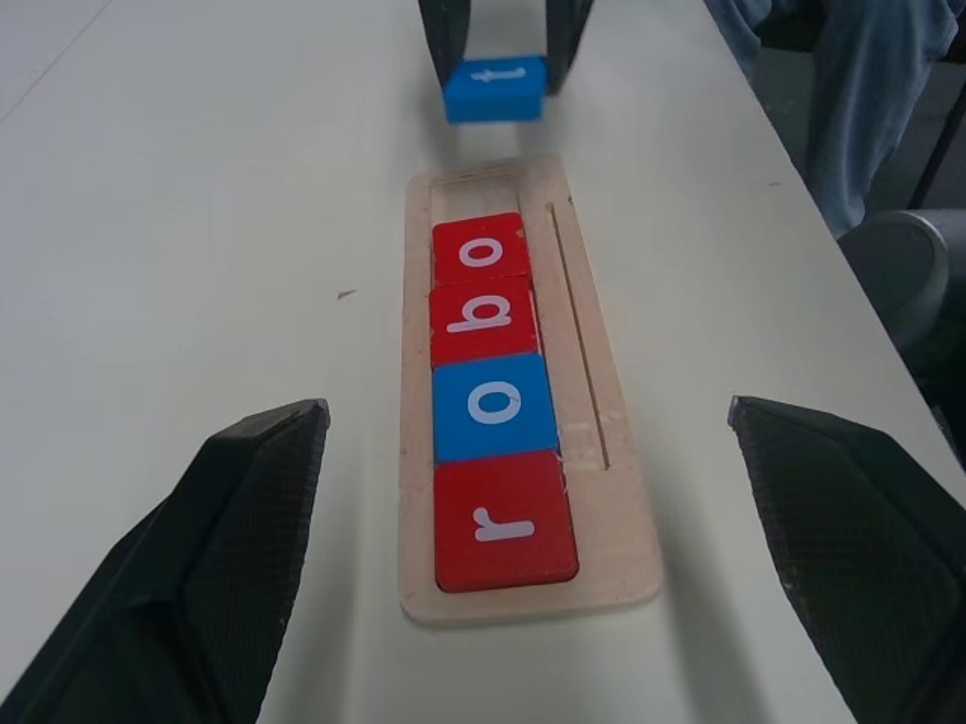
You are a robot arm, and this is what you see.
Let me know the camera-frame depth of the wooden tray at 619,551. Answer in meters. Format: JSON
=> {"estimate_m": 0.121}
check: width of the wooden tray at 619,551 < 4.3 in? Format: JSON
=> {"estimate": true}
